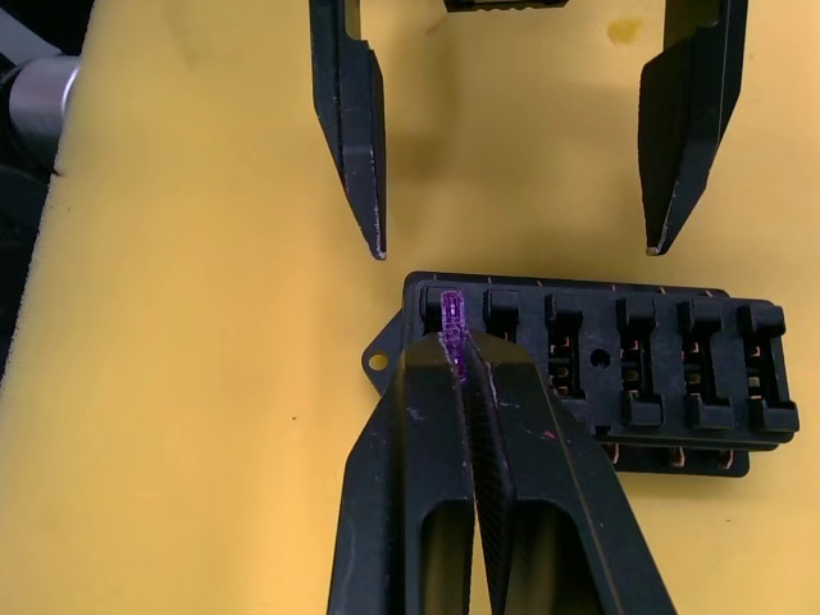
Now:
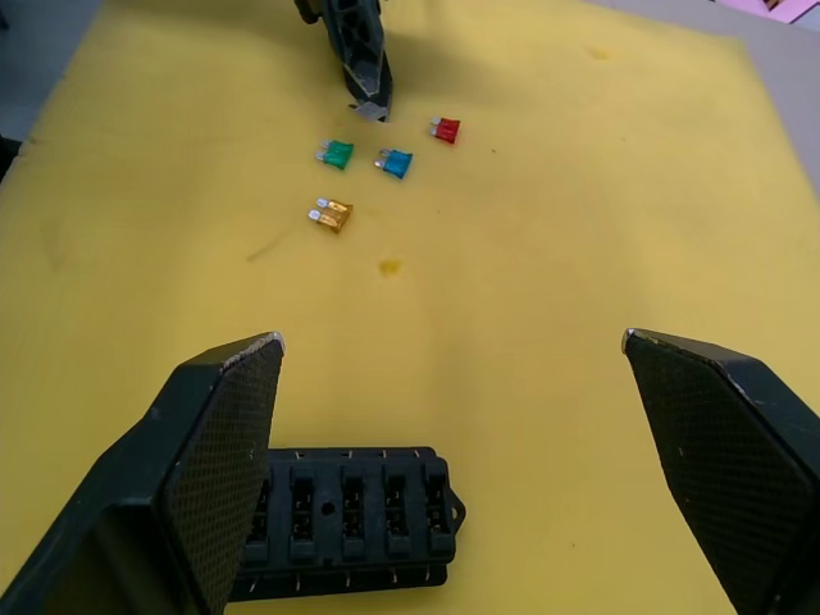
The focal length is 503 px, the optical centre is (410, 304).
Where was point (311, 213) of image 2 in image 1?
out of view
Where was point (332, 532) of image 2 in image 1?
[607, 390]
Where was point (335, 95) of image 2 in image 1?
out of view
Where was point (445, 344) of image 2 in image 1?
hidden
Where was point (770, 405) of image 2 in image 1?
on the gripper
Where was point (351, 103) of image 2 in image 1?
out of view
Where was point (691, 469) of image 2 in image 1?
on the gripper
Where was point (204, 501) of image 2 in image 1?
on the gripper
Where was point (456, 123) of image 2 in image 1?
out of view
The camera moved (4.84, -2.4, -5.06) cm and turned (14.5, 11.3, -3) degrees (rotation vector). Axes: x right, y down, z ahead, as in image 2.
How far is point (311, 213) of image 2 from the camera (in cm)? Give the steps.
Same point in image 1: out of view, so can't triangulate
Estimated depth ≈ 26.2 cm
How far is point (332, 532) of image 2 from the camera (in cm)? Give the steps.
Same point in image 1: (607, 390)
Lens distortion: small
With the camera's turn undone = (607, 390) rotated by (-14.5, -11.3, 3) degrees = (502, 529)
Shift in x = 502 − 332 = 170 px
Pixels from centre = 502 − 410 = 92 px
Depth = (focal length × move right − pixels from centre × move ahead) / shift = (503 × 4.84 − 92 × (-5.06)) / 170 = (2434.52 − (-465.52)) / 170 = 2900.04 / 170 = 17.1 cm
